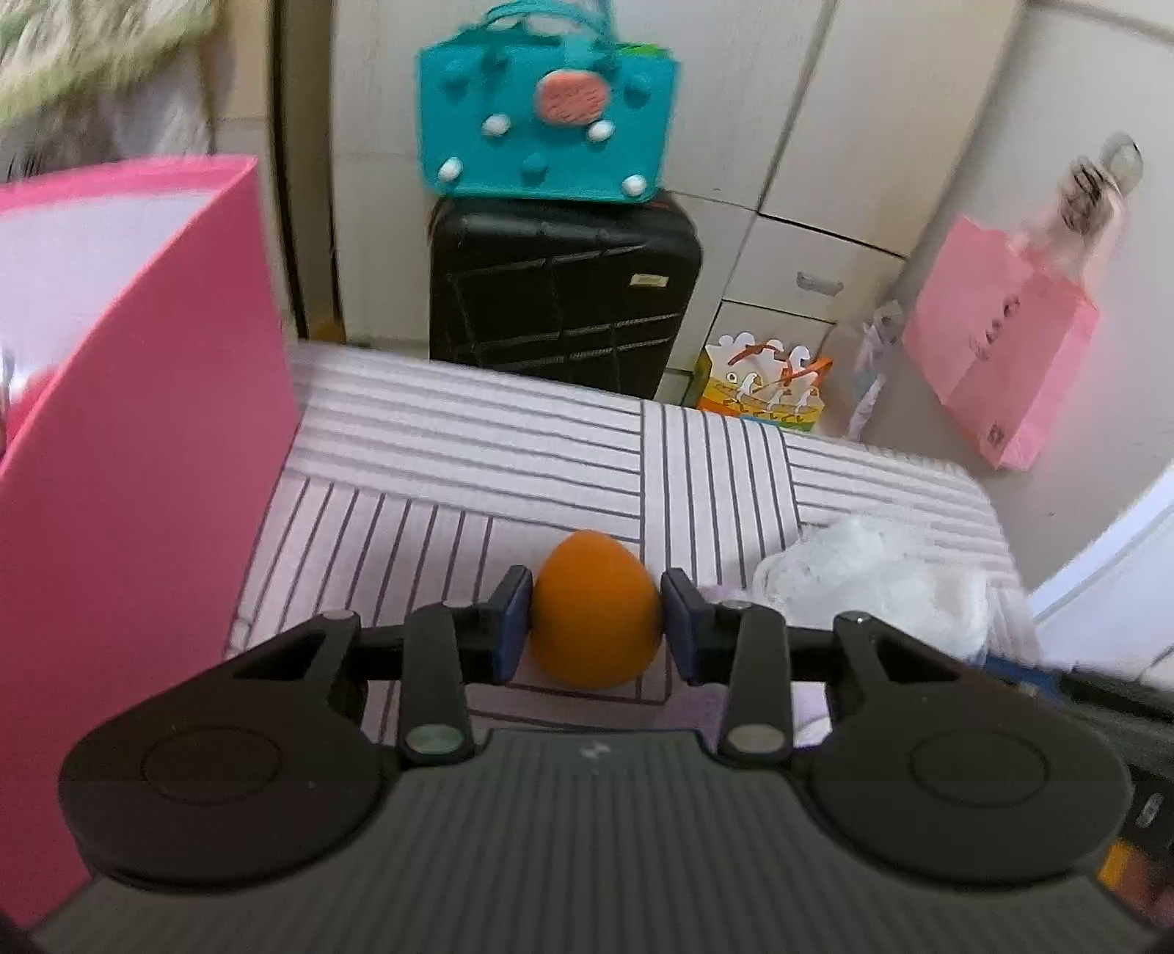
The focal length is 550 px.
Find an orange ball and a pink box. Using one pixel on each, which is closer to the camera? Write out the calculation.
Orange ball: at (596, 601), depth ≈ 13.4 cm
Pink box: at (140, 468), depth ≈ 9.0 cm
Compare the depths: 9.0 < 13.4
Answer: pink box
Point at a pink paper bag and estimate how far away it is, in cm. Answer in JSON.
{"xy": [1000, 329], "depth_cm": 59.4}
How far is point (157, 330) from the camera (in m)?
0.090
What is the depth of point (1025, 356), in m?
0.538
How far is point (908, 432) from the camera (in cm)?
86.6
